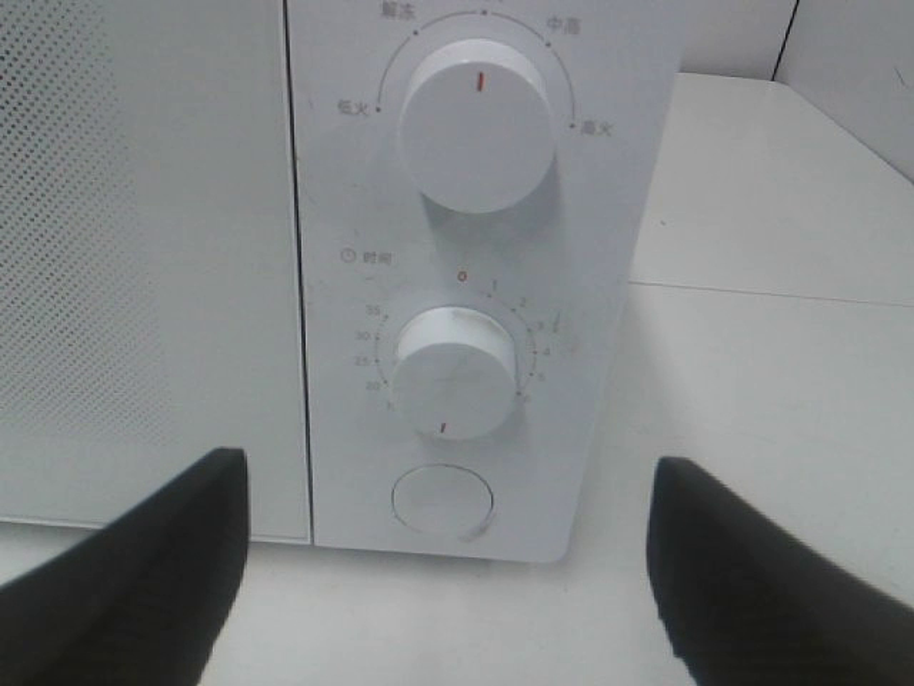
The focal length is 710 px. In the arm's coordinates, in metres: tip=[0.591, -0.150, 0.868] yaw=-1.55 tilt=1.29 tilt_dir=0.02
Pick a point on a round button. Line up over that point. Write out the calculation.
Round button: at (440, 500)
Where the gripper would land: below the image
Offset right in the image ≈ -0.001 m
Offset up in the image ≈ 0.083 m
Image right, in the arm's axes = (cos(yaw), sin(yaw)) = (cos(-1.55), sin(-1.55)) = (0.021, -1.000)
Image up, in the arm's axes = (-sin(yaw), cos(yaw)) = (1.000, 0.021)
Move = offset right × image right + offset up × image up = -0.001 × (0.021, -1.000) + 0.083 × (1.000, 0.021) = (0.083, 0.003) m
New position = tip + move = (0.591, -0.150) + (0.083, 0.003) = (0.674, -0.147) m
Distance to move = √(0.083² + 0.003²) = 0.083 m
Lined up already (within 0.02 m)? 0.083 ≥ 0.02, so no
